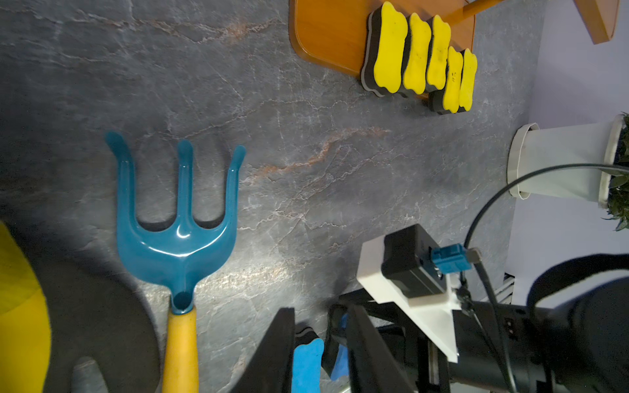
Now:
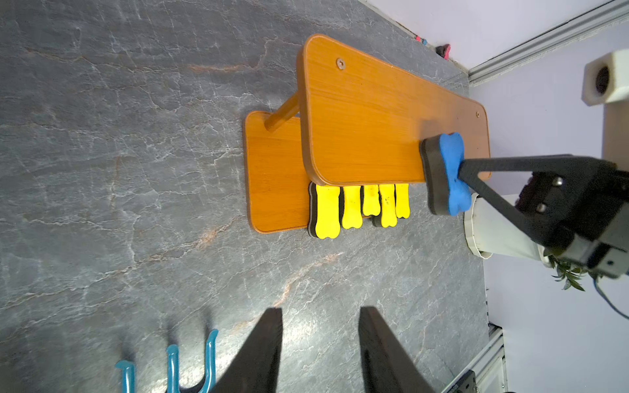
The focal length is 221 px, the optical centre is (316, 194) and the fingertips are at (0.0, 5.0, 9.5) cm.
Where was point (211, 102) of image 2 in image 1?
out of view
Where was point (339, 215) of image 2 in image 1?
[402, 65]
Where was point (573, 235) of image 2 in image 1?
out of view
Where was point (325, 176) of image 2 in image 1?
out of view
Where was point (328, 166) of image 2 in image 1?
out of view
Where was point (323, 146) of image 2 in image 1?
out of view
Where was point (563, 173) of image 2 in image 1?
out of view
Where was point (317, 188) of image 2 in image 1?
[383, 14]
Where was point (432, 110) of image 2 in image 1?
out of view
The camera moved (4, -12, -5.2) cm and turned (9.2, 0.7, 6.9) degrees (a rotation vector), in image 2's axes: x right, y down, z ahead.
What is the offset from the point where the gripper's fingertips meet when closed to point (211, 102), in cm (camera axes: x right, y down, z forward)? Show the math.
Same point in image 1: out of view, so can't triangulate
Estimated depth ≈ 24.1 cm
Right of the camera ≈ -11.5 cm
Down from the camera ≈ -9.3 cm
Offset = (right, down, depth) − fingertips = (-11.5, -9.3, 24.1) − (0.0, 5.0, 9.5) = (-11.5, -14.3, 14.6) cm
Would the fingertips close on that exact spot? no
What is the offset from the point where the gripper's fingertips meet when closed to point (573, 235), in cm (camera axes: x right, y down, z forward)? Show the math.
Same point in image 1: out of view, so can't triangulate
Estimated depth ≈ 14.4 cm
Right of the camera = (x − centre x) × depth ÷ focal length = (573 − 316) × 14.4 ÷ 221 = 16.7 cm
Down from the camera = (y − centre y) × depth ÷ focal length = (235 − 194) × 14.4 ÷ 221 = 2.7 cm
Offset = (right, down, depth) − fingertips = (16.7, 2.7, 14.4) − (0.0, 5.0, 9.5) = (16.7, -2.3, 4.9) cm
Would the fingertips close on that exact spot? no
